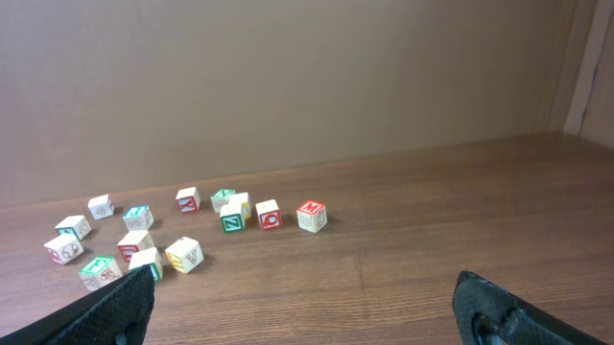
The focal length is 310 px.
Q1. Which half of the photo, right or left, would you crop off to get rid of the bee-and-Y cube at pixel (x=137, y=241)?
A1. Left

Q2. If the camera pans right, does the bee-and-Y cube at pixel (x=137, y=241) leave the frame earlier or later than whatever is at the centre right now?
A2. Earlier

